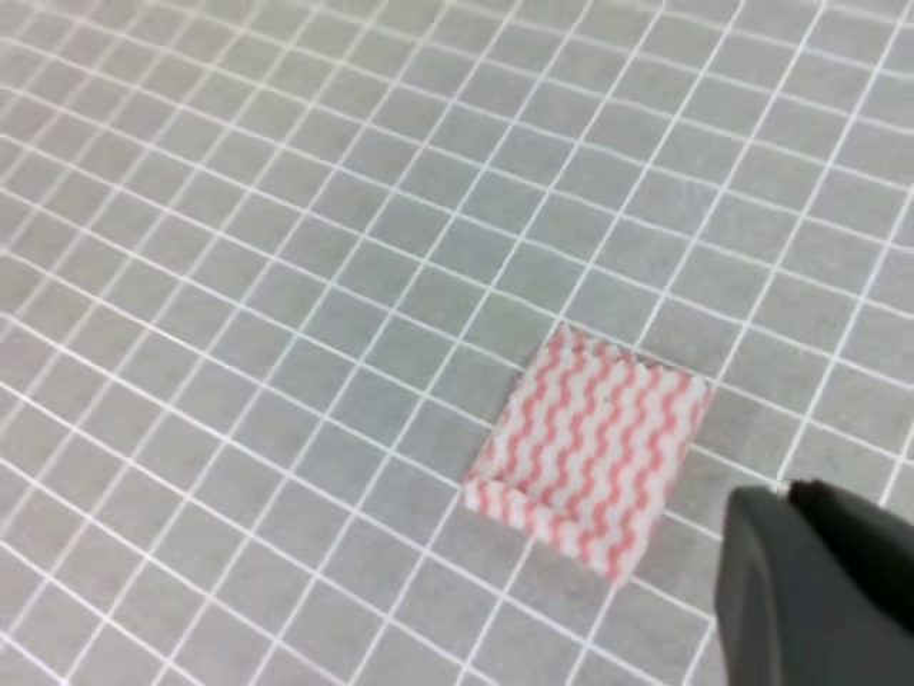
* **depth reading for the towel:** 46.6 cm
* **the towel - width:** 9.9 cm
